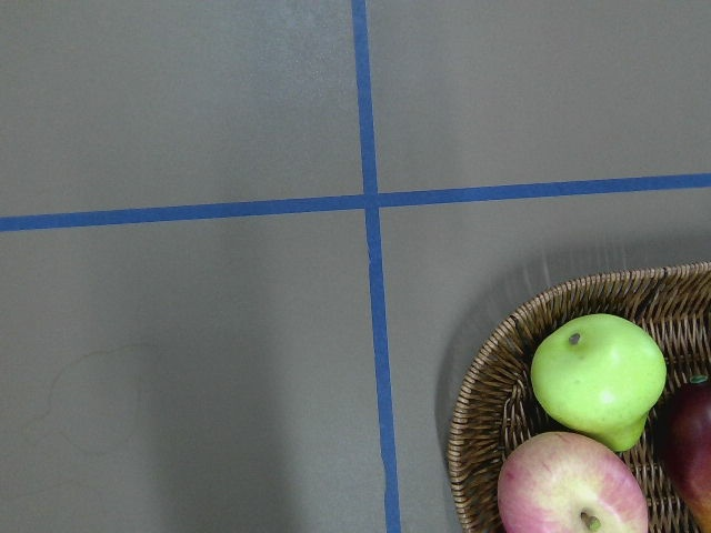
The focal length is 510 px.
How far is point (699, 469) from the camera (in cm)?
30.4
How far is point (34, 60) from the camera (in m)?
0.360
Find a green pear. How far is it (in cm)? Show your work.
Pixel: (599, 379)
Endpoints: (571, 427), (625, 319)
Apparent size = √((625 - 571)² + (427 - 319)²) = 121 px
Real size ≈ 7.3 cm
Depth = focal length · real size / apparent size = 510 · 7.3 / 121 = 30.8 cm
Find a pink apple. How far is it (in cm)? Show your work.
Pixel: (572, 489)
Endpoints: (498, 482), (637, 482)
Apparent size = 637 - 498 = 139 px
Real size ≈ 7.6 cm
Depth = focal length · real size / apparent size = 510 · 7.6 / 139 = 27.9 cm
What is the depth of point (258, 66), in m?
0.366
